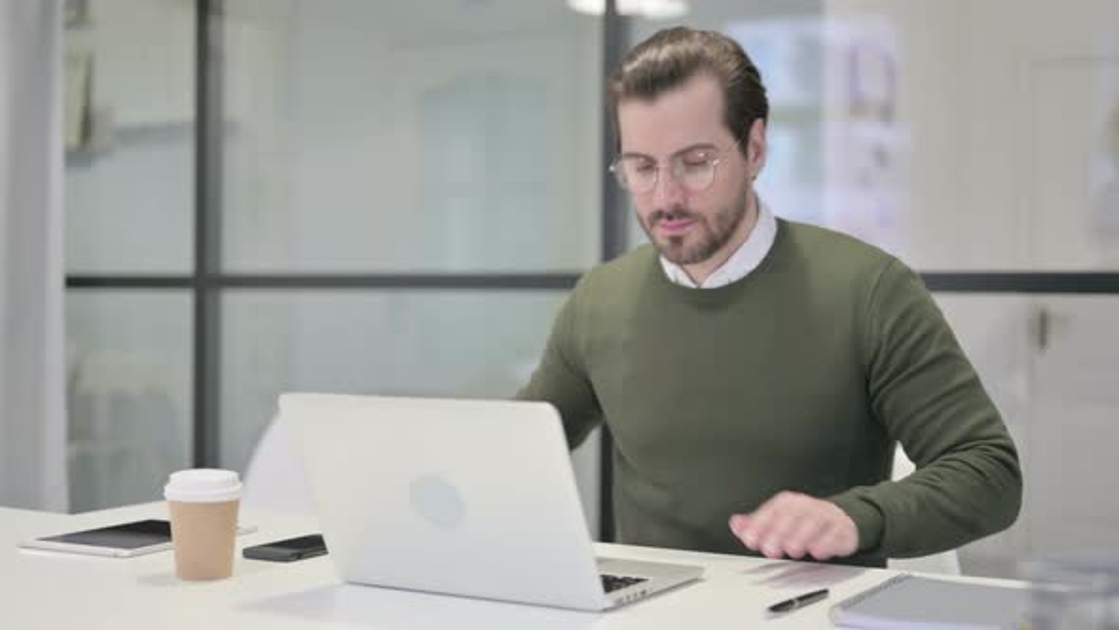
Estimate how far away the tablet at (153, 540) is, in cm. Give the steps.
Opposite edges: (21, 546), (255, 527)
Real size parallel to the image plane ≈ 25.4 cm
Apparent size = √((255 - 21)² + (546 - 527)²) = 235 px
Focal length ≈ 2830 px
Depth = focal length × real size / apparent size = 2830 × 25.4 / 235 = 305.9 cm
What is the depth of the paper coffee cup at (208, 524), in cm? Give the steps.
Opposite edges: (203, 468), (203, 581)
Real size parallel to the image plane ≈ 11.5 cm
Apparent size = 581 - 468 = 113 px
Depth = focal length × real size / apparent size = 2830 × 11.5 / 113 = 288.0 cm
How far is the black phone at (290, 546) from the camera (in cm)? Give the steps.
Opposite edges: (244, 558), (325, 542)
Real size parallel to the image plane ≈ 8.8 cm
Apparent size = √((325 - 244)² + (558 - 542)²) = 83 px
Depth = focal length × real size / apparent size = 2830 × 8.8 / 83 = 300.0 cm
